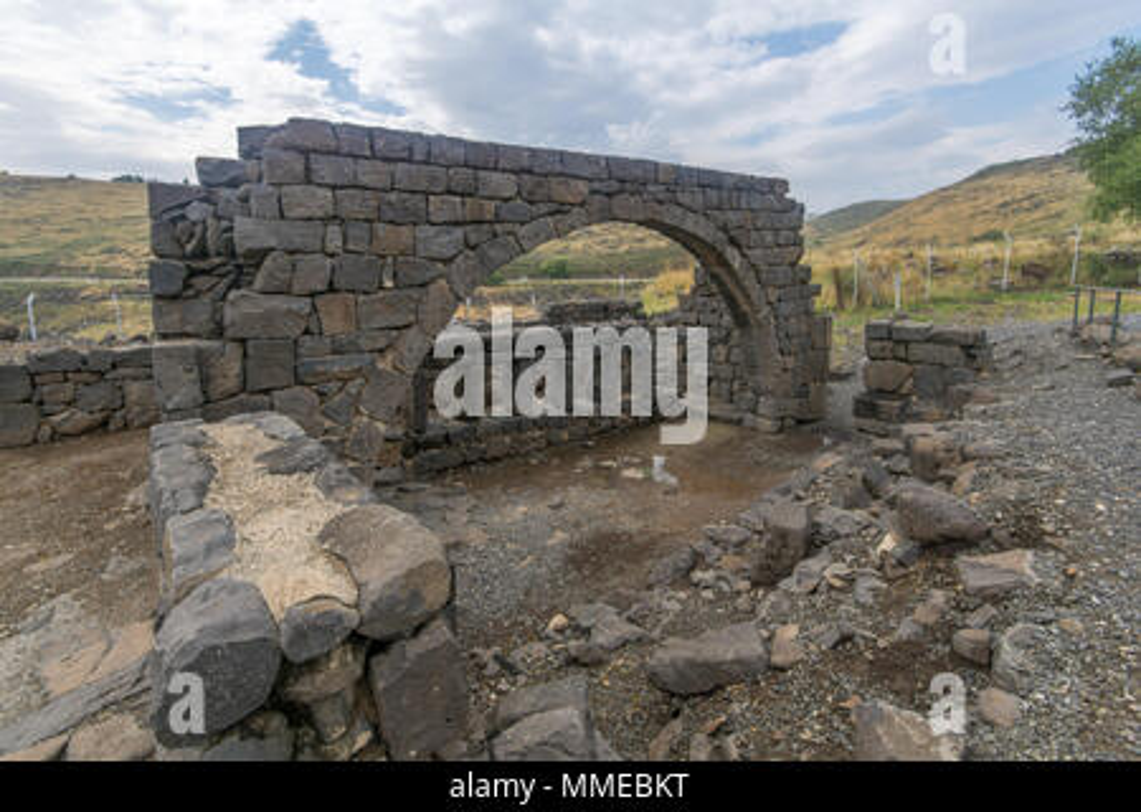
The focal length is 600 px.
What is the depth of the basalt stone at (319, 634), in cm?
192.2
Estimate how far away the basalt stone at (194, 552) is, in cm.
235.7
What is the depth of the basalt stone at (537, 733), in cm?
227.4
